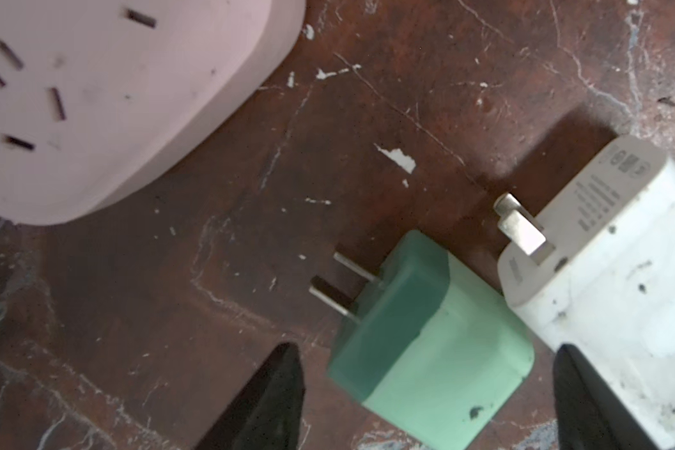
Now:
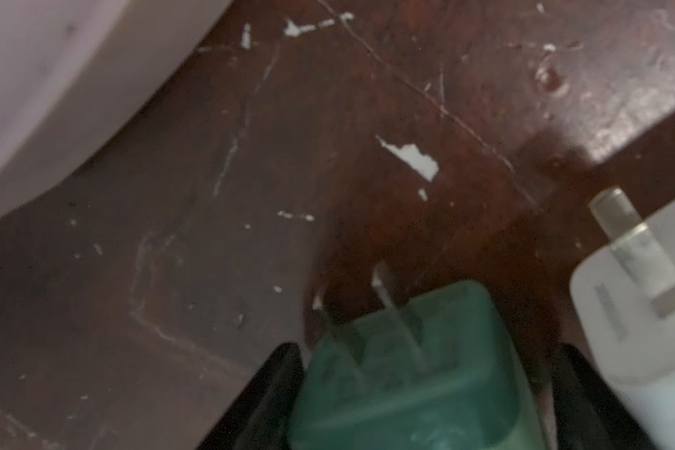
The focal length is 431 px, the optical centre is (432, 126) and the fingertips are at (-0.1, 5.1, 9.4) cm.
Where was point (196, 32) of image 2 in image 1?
[263, 77]
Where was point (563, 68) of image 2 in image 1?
[492, 97]
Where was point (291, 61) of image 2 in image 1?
[320, 95]
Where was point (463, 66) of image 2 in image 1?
[430, 97]
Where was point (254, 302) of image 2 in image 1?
[284, 268]
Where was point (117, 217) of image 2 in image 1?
[189, 206]
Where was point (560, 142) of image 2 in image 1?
[493, 145]
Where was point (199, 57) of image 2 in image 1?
[259, 93]
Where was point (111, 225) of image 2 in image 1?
[184, 212]
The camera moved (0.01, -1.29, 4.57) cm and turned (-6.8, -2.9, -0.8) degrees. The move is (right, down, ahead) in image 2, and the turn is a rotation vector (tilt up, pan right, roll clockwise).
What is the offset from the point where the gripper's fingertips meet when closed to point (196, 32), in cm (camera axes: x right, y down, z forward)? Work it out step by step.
Same point in image 1: (263, 77)
Lens distortion: small
With the camera's turn undone = (263, 77) rotated by (6.8, 2.9, 0.8) degrees = (286, 23)
Shift in x = 286 − 196 = 90 px
Pixels from centre = 286 − 432 = -146 px
Depth = (focal length × move right − pixels from centre × move ahead) ÷ shift = (431 × 0.01 − (-146) × 4.57) ÷ 90 = (4.31 − (-667.22)) ÷ 90 = 671.53 ÷ 90 = 7.5 cm
Right of the camera = (x − centre x) × depth ÷ focal length = (196 − 432) × 7.5 ÷ 431 = -4.1 cm
Down from the camera = (y − centre y) × depth ÷ focal length = (32 − 126) × 7.5 ÷ 431 = -1.6 cm
Offset = (right, down, depth) − fingertips = (-4.1, -1.6, 7.5) − (-0.1, 5.1, 9.4) = (-4.0, -6.7, -1.9) cm
Would the fingertips close on that exact spot? no
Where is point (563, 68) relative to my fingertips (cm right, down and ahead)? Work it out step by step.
Same point in image 1: (492, 97)
Lens distortion: small
With the camera's turn undone = (492, 97) rotated by (6.8, 2.9, 0.8) degrees = (516, 45)
Shift in x = 516 − 563 = -47 px
Pixels from centre = 516 − 432 = 84 px
Depth = (focal length × move right − pixels from centre × move ahead) ÷ shift = (431 × 0.01 − 84 × 4.57) ÷ (-47) = (4.31 − 383.88) ÷ (-47) = -379.57 ÷ (-47) = 8.1 cm
Right of the camera = (x − centre x) × depth ÷ focal length = (563 − 432) × 8.1 ÷ 431 = 2.5 cm
Down from the camera = (y − centre y) × depth ÷ focal length = (68 − 126) × 8.1 ÷ 431 = -1.1 cm
Offset = (right, down, depth) − fingertips = (2.5, -1.1, 8.1) − (-0.1, 5.1, 9.4) = (2.6, -6.2, -1.3) cm
Would the fingertips close on that exact spot? no
